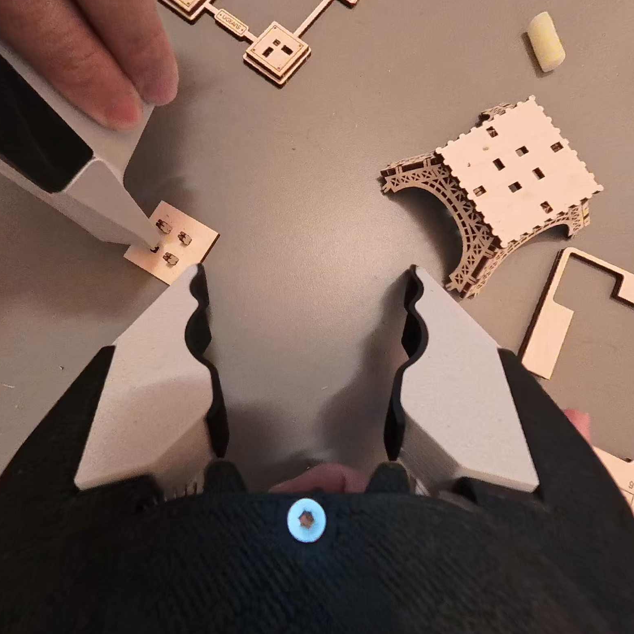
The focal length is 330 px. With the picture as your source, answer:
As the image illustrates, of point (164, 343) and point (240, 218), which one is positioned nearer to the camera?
point (164, 343)

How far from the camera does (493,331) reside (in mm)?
152

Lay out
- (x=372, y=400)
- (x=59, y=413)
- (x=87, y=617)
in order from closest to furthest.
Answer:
(x=87, y=617), (x=59, y=413), (x=372, y=400)

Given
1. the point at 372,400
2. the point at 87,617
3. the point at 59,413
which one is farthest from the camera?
the point at 372,400

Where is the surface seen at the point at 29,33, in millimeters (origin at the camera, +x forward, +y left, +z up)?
(60, 58, 58)

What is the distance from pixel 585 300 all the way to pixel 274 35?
19.5 cm

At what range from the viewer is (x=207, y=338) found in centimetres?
10.8

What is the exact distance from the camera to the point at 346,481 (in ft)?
0.478

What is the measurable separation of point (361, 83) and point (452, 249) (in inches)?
3.75

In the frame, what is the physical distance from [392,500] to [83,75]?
0.362ft

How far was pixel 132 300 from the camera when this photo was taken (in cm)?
14.8

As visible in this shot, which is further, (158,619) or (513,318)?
(513,318)

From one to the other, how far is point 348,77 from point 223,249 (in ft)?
0.354

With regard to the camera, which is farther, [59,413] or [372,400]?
[372,400]

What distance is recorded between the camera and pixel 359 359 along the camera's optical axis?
150 mm

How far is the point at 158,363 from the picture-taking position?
82 mm

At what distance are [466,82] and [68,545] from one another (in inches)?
8.62

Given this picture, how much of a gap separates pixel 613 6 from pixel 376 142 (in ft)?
0.479

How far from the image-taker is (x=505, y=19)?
0.162 metres

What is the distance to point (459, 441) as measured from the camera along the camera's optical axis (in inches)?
2.67

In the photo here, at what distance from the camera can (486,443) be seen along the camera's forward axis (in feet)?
0.223

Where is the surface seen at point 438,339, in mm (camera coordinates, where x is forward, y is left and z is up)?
(92, -33, -6)

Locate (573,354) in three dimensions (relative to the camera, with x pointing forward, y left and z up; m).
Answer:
(0.153, -0.115, -0.016)
